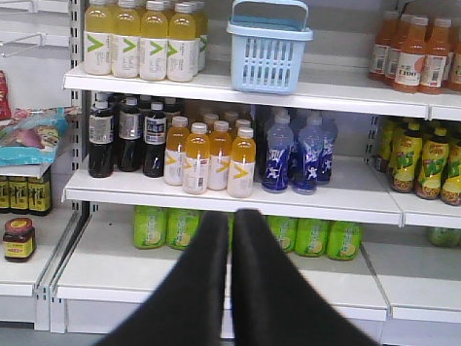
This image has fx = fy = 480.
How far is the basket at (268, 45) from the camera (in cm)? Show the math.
Real size ≈ 16.9 cm
Edge pixels: (231, 42), (305, 49)
Size in pixels = √((305 - 231)² + (49 - 42)²) = 74 px
Depth = focal length × real size / size in pixels = 480 × 16.9 / 74 = 109.6 cm
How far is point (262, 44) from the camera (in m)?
1.086
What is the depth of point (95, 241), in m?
1.443
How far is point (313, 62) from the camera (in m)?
1.491
